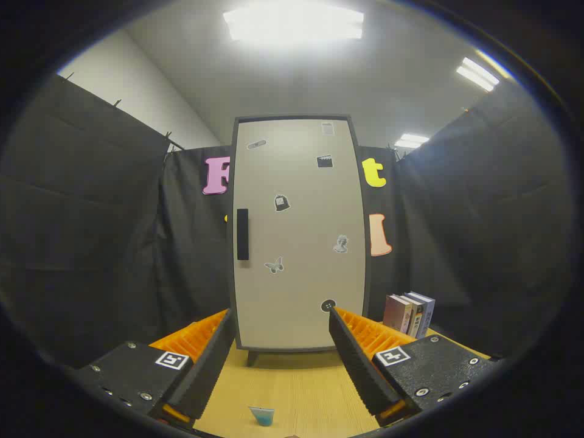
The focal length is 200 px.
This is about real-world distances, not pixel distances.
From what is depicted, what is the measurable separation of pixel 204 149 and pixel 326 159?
1.263 metres

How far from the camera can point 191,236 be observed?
1215mm

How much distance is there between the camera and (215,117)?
2.151 metres

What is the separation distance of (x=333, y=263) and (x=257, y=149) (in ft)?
1.309

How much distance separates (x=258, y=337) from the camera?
43.7cm

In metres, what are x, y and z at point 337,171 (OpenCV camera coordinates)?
(0.121, -0.144, 0.502)

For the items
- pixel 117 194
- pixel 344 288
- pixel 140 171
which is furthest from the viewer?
pixel 140 171

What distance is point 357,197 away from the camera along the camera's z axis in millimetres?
493

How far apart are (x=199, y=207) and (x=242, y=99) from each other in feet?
5.310

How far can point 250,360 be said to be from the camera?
486 mm

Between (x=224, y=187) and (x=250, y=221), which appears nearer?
(x=250, y=221)

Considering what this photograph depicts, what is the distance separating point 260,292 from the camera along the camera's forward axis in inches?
18.20

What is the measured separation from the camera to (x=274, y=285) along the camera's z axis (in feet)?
1.528

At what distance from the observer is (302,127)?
521 mm

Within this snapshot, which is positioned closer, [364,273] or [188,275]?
[364,273]

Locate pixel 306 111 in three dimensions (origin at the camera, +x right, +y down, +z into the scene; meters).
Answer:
(0.190, -1.534, 2.127)

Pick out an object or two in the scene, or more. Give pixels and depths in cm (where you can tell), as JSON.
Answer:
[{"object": "cabinet", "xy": [298, 234], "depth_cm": 48.4}, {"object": "small blue cup", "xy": [261, 415]}]

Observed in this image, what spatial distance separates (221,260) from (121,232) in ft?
2.266
